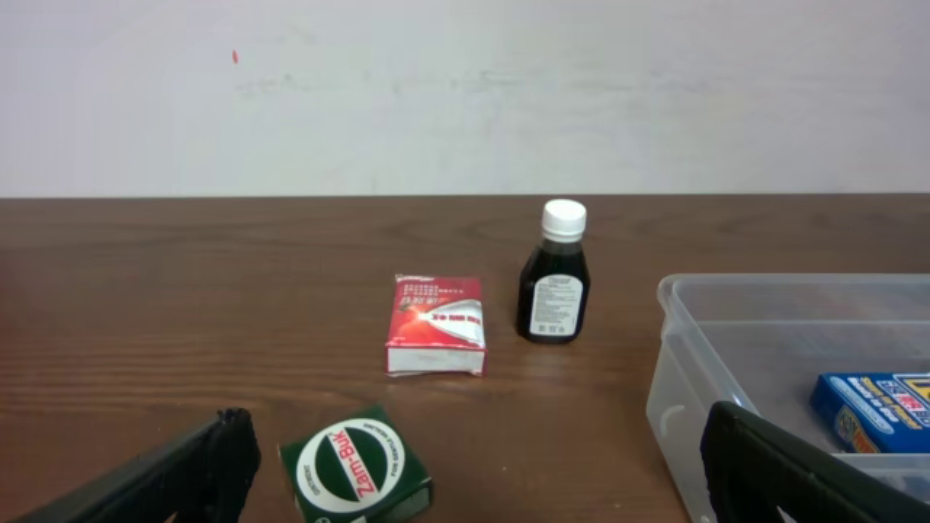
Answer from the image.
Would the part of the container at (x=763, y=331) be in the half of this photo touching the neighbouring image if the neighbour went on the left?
no
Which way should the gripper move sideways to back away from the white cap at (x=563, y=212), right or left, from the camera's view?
left
